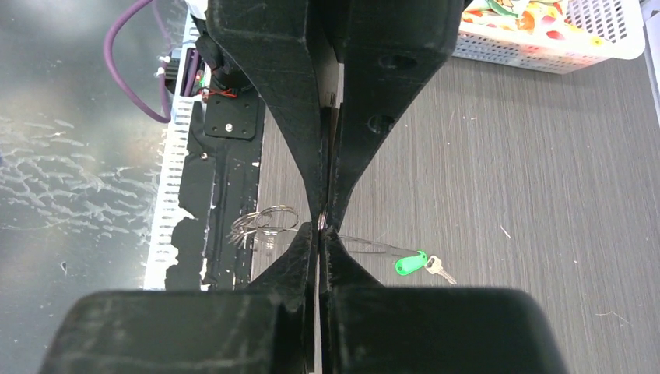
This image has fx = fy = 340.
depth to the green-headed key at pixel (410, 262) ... 0.47 metres
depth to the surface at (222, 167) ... 0.46 metres
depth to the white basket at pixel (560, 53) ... 0.52 metres
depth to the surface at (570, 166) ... 0.56 metres
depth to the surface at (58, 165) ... 0.43 metres
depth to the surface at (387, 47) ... 0.07 metres
